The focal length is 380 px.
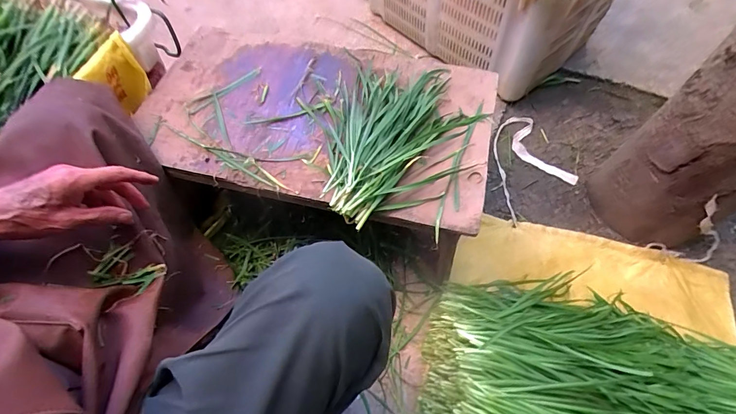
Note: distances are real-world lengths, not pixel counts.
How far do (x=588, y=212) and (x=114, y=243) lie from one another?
96.7 cm

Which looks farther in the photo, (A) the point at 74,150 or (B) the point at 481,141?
(B) the point at 481,141

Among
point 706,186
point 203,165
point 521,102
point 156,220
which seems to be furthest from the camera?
point 521,102

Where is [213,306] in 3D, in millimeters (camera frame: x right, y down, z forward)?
(-260, 168, 645)

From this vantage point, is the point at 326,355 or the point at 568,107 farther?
the point at 568,107

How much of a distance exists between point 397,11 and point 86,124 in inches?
37.85

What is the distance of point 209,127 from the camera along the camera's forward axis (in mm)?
676

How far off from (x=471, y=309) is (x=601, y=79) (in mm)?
843

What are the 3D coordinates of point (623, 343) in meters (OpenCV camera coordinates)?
(0.430, 0.230, 0.642)

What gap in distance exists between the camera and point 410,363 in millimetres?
743

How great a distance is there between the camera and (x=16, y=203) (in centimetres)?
36.5

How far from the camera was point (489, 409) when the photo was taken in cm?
52.8

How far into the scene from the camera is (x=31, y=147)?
46.1 centimetres

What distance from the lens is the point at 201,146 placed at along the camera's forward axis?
2.117ft

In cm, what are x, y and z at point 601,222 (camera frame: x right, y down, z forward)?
(55.8, 3.7, 91.6)

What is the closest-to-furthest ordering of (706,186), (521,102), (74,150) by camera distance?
(74,150)
(706,186)
(521,102)

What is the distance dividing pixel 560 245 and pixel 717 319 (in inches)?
12.78

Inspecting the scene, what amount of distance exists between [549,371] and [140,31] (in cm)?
89.3

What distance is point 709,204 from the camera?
2.351 ft

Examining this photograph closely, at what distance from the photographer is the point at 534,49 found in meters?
0.903

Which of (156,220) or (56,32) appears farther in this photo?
(56,32)

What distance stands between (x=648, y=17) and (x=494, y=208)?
2.947 feet

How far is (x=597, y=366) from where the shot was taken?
60.6 cm
